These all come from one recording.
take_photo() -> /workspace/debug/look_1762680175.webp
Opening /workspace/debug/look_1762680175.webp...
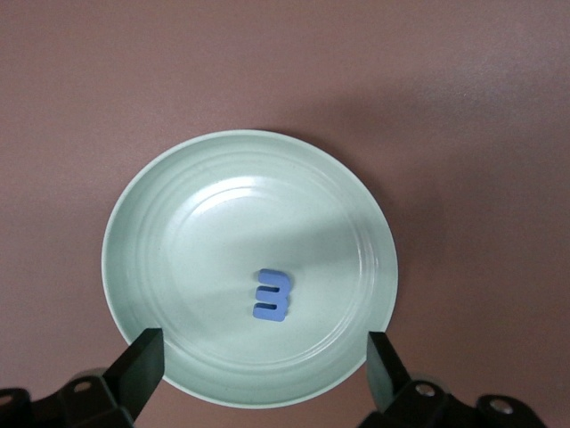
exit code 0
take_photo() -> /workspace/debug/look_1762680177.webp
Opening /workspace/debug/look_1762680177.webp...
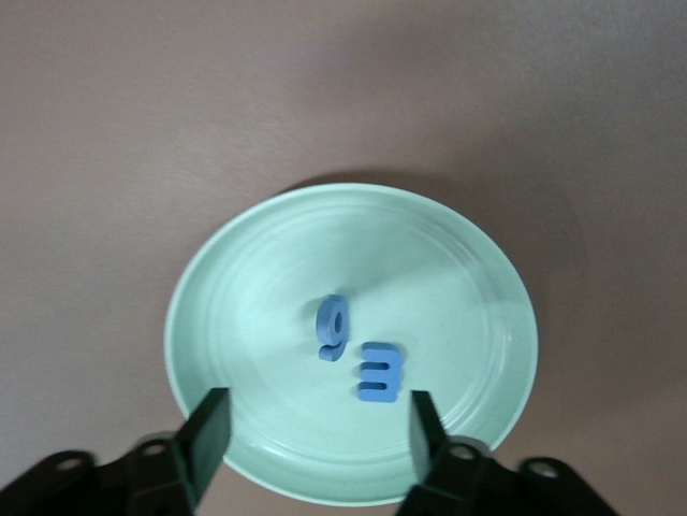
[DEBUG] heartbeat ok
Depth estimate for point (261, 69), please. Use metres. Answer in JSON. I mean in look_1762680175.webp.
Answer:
{"answer_m": 0.228}
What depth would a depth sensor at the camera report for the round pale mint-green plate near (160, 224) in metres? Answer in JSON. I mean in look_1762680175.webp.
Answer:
{"answer_m": 0.247}
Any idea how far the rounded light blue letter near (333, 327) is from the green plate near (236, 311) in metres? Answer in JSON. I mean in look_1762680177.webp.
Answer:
{"answer_m": 0.059}
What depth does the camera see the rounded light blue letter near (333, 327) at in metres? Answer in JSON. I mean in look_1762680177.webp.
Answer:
{"answer_m": 0.223}
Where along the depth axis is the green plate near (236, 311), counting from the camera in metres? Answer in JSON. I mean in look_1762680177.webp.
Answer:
{"answer_m": 0.239}
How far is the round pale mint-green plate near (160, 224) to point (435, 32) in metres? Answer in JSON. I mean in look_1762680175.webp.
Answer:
{"answer_m": 0.224}
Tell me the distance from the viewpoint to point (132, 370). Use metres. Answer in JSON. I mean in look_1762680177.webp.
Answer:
{"answer_m": 0.262}
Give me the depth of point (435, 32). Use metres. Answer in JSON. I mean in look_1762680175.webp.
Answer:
{"answer_m": 0.219}
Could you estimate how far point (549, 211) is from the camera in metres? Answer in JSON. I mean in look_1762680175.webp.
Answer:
{"answer_m": 0.240}
